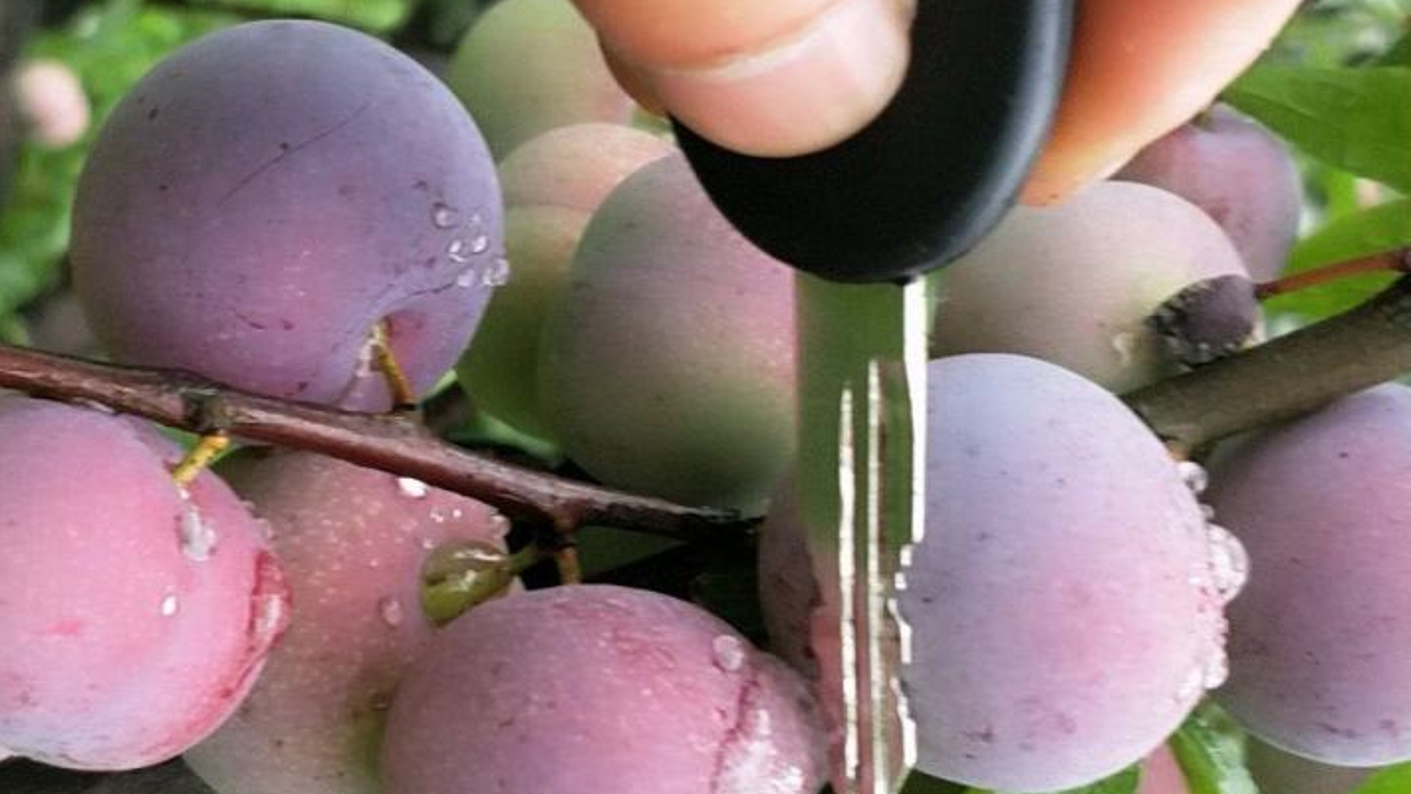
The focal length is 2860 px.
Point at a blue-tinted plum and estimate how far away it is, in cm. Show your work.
Pixel: (1034, 582)
Opposite edges: (975, 360), (1086, 781)
Size in pixels = √((1086 − 975)² + (781 − 360)²) = 435 px
True size ≈ 3.2 cm
Depth = focal length × true size / size in pixels = 2860 × 3.2 / 435 = 21.0 cm
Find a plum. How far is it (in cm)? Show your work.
Pixel: (290, 215)
Opposite edges: (76, 203), (501, 227)
Size in pixels = √((501 − 76)² + (227 − 203)²) = 426 px
True size ≈ 3.3 cm
Depth = focal length × true size / size in pixels = 2860 × 3.3 / 426 = 22.2 cm
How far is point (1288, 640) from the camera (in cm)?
22.7
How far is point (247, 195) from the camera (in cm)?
22.1
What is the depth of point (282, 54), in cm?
22.9
